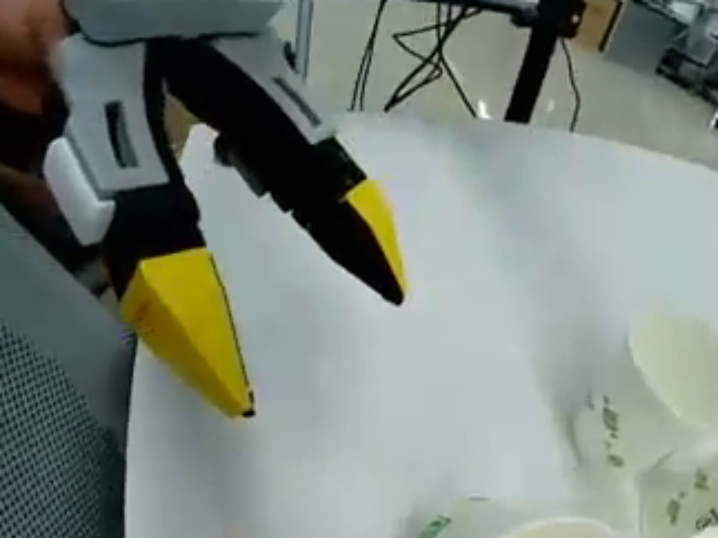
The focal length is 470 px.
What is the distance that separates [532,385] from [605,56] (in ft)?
15.006

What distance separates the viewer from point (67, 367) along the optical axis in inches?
8.62

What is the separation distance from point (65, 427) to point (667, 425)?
0.957 feet

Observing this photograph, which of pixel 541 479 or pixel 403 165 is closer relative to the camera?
pixel 541 479

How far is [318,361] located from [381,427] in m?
0.052

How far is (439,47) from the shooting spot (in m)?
0.778

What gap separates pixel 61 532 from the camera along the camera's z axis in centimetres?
16.7

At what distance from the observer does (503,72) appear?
2.742 m

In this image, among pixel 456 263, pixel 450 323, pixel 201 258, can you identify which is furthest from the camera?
pixel 456 263

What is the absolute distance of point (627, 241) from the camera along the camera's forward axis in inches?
14.63

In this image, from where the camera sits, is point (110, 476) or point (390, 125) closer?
point (110, 476)

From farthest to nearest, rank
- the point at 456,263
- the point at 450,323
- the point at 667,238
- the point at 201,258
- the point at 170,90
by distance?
the point at 667,238 > the point at 456,263 > the point at 450,323 > the point at 170,90 > the point at 201,258

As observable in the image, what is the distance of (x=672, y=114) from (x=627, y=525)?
12.495ft

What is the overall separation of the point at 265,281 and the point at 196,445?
116 millimetres

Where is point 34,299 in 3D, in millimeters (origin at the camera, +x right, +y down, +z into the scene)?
(-177, 3, 211)

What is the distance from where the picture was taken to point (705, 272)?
362 millimetres

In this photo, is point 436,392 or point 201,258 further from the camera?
point 436,392

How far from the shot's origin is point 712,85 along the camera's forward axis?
354.5cm

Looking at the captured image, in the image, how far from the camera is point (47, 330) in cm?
21.5

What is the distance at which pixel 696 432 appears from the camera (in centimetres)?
14.8

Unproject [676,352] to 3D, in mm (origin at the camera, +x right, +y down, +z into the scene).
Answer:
(147, 31, 178)

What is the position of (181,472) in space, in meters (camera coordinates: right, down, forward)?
(-0.091, 0.094, 0.202)
